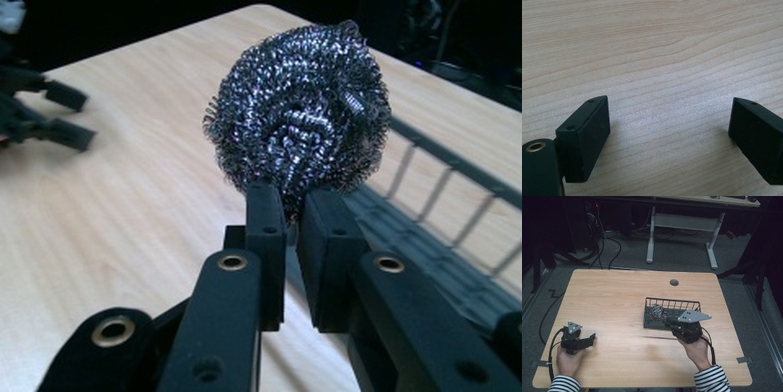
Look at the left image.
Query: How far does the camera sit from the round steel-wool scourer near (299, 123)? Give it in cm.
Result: About 10.7 centimeters
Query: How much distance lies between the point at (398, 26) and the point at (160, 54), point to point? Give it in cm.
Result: About 119.3 centimeters
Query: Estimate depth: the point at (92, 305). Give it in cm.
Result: About 24.7 centimeters
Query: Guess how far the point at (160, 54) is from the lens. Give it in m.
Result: About 0.495 meters
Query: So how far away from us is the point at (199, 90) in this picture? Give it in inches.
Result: About 17.1 inches
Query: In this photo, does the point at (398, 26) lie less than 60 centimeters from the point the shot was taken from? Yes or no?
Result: No
